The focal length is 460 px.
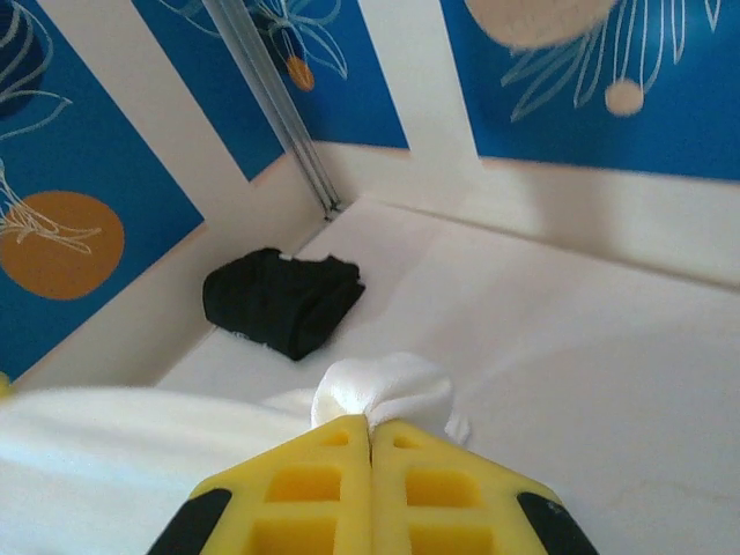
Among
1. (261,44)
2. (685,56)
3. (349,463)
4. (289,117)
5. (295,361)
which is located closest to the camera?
(349,463)

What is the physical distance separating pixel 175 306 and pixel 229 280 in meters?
0.130

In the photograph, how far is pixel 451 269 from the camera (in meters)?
0.671

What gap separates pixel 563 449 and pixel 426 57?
1.550 ft

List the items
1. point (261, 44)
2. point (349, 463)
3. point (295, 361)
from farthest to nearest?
1. point (261, 44)
2. point (295, 361)
3. point (349, 463)

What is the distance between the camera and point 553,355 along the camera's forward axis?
515 millimetres

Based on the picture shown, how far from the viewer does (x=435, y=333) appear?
1.969 feet

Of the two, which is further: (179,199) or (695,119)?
(179,199)

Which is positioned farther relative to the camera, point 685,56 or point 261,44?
point 261,44

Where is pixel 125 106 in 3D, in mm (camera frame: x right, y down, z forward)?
(-358, -252, 666)

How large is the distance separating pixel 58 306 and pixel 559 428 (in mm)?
698

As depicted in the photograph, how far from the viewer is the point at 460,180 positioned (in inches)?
26.69

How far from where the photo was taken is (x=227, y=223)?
830mm

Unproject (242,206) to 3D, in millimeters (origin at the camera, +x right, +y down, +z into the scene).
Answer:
(-233, -132, 843)

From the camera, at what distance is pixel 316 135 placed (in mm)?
853

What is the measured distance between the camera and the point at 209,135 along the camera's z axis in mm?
766

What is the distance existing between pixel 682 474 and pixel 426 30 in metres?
0.526

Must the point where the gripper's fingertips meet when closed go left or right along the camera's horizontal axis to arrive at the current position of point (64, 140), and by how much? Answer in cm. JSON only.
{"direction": "left", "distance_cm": 42.3}

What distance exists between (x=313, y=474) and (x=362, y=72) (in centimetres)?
66.6

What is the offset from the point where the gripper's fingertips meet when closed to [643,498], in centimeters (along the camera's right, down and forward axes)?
(23.7, 15.8, 29.5)

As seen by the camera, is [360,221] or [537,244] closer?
[537,244]

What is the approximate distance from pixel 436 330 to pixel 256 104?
520mm

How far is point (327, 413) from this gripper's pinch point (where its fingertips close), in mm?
14

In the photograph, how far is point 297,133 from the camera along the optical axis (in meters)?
0.858

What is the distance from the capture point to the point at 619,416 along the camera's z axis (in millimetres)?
442

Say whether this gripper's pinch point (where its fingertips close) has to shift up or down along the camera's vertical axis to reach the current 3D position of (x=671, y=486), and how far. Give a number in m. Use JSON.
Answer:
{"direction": "down", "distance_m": 0.146}

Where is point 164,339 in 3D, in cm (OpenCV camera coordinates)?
(-35.8, 10.9, 79.8)
